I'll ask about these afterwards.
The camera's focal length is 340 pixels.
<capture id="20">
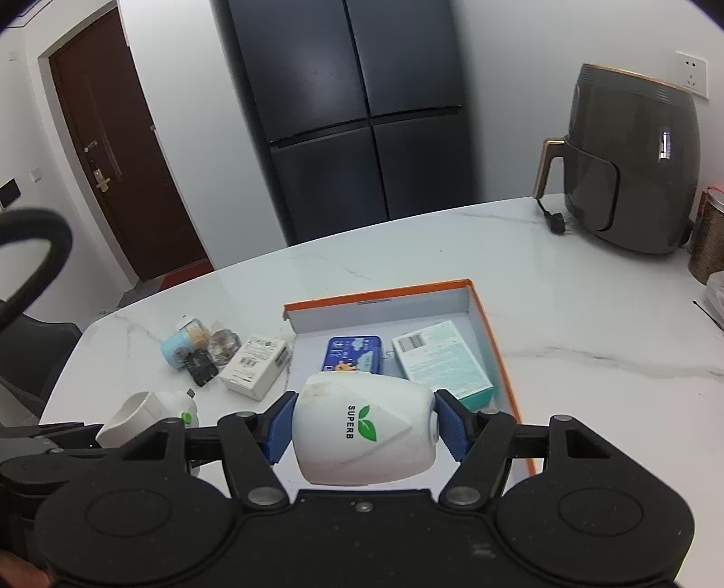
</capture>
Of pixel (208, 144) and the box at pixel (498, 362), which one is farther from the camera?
Pixel (208, 144)
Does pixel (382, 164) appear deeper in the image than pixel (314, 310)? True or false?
True
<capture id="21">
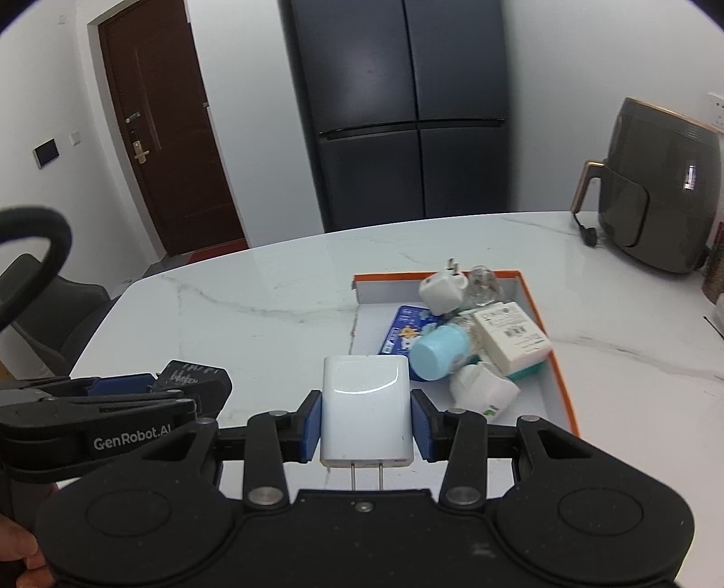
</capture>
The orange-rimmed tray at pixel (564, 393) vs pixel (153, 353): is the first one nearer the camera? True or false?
True
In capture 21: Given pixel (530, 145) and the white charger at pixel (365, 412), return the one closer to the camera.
The white charger at pixel (365, 412)
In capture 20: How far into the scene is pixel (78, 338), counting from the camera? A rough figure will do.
109 cm
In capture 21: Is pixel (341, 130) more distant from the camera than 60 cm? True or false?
True
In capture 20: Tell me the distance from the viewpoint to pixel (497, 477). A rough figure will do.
6 cm
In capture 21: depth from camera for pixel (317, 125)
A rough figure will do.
116 cm
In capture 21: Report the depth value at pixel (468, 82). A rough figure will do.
107 cm
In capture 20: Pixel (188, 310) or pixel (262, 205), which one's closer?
Pixel (188, 310)
